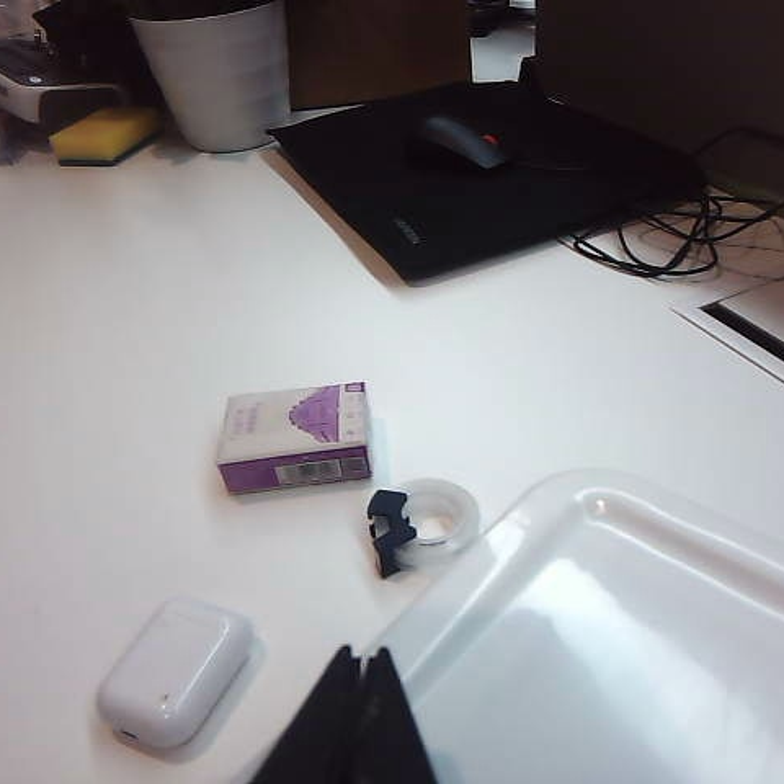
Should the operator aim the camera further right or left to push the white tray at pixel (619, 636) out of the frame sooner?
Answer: left
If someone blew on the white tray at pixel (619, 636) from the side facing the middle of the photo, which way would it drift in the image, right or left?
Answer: right
